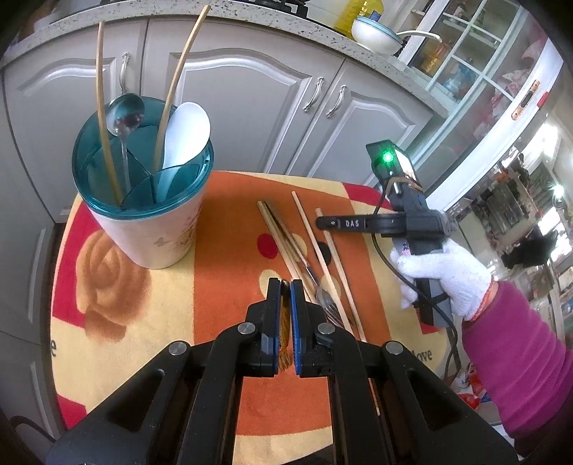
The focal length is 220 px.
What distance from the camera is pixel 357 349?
65mm

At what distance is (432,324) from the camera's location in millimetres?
187

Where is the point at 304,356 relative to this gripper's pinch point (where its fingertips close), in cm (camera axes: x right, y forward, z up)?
(0.8, -6.1, -0.9)

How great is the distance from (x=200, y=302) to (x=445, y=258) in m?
0.248

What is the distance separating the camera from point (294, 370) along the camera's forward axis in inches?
8.00

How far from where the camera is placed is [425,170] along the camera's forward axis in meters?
0.775

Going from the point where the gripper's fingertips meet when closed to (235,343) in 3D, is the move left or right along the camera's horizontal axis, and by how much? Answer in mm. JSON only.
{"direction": "left", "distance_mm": 17}

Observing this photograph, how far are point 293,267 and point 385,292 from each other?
15.6 cm

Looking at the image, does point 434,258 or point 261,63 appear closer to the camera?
point 434,258

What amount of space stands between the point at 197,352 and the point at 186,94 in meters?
0.504

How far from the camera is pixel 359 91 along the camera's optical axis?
1.560 feet

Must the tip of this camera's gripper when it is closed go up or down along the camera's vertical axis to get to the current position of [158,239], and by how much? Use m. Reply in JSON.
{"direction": "up", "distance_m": 0.031}

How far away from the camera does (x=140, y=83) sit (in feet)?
1.020

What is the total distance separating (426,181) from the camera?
2.802 ft

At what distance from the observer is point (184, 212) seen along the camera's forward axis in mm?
150

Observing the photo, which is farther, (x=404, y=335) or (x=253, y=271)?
(x=404, y=335)

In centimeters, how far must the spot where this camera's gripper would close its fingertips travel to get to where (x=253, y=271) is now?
12.8

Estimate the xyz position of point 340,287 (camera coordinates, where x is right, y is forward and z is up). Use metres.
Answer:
(0.077, 0.283, -0.072)

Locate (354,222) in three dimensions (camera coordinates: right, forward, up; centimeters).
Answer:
(7.5, 22.3, 1.2)

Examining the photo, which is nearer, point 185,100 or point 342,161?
point 185,100

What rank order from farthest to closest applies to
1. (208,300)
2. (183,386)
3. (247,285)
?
1. (247,285)
2. (208,300)
3. (183,386)

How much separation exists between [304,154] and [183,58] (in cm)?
54.7

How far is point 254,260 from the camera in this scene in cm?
26.2

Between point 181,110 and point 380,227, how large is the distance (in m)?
0.219

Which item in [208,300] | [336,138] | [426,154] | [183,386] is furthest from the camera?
[426,154]

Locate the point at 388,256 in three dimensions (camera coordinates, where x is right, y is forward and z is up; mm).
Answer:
(183, 353, -39)

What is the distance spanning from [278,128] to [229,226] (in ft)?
1.262
